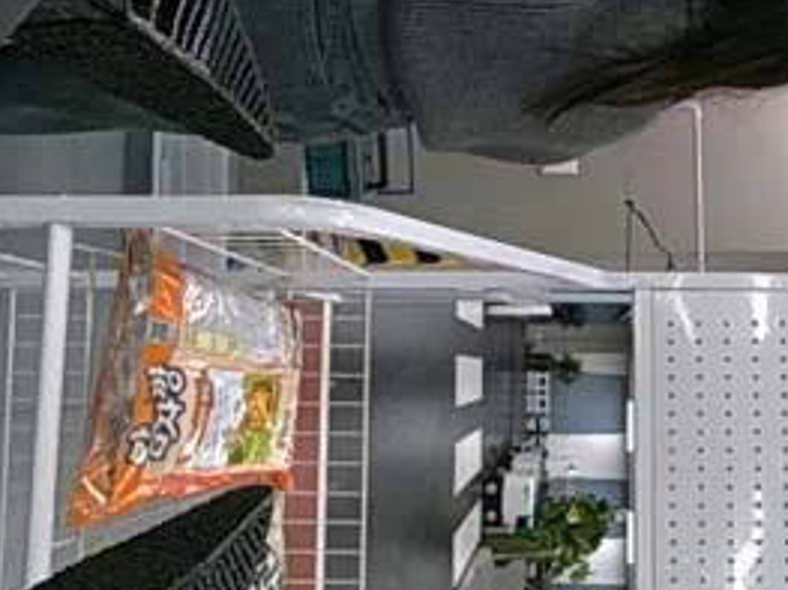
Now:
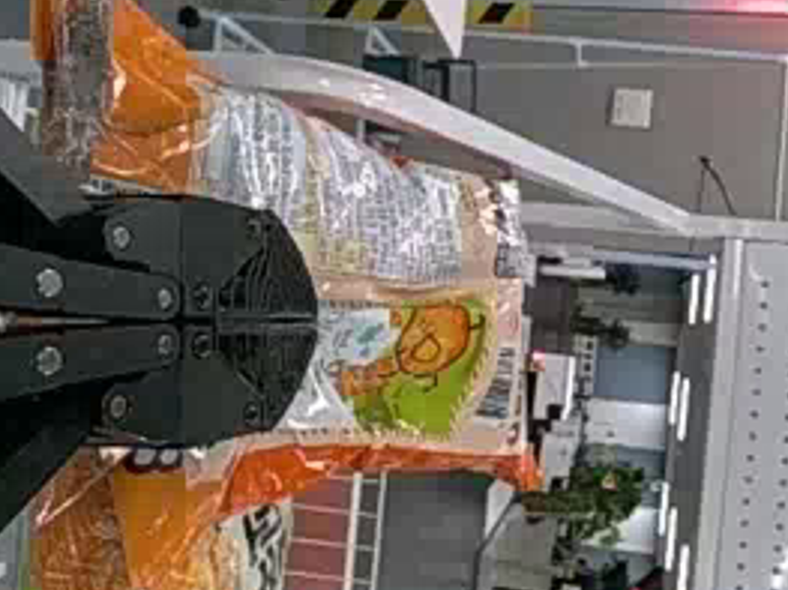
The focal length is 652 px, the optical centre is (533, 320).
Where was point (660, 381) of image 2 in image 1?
[616, 410]
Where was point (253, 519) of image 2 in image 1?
[256, 565]
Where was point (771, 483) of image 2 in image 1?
[690, 488]
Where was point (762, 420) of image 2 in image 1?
[678, 436]
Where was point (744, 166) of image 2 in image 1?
[668, 203]
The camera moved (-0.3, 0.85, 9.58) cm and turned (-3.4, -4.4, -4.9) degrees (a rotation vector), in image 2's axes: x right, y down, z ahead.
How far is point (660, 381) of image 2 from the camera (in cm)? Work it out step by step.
Same point in image 1: (616, 410)
Lens distortion: small
Without the rotation = (616, 410) rotated by (3.4, 4.4, 4.9) degrees = (660, 381)
Disparity in x = 660 - 660 = 0 px, too small to triangulate
Estimated depth ≈ 980.9 cm
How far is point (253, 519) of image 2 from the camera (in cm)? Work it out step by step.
Same point in image 1: (256, 565)
Lens distortion: small
Without the rotation = (256, 565) rotated by (3.4, 4.4, 4.9) degrees = (301, 494)
Disparity in x = 301 - 253 = 48 px
Pixels from centre = 301 - 533 = -232 px
Depth = (focal length · move right - pixels from centre · move ahead) / disparity = (652 · (-0.3) - (-232) · 9.58) / 48 = (-195.6 - (-2222.56)) / 48 = 2026.96 / 48 = 42.2 cm
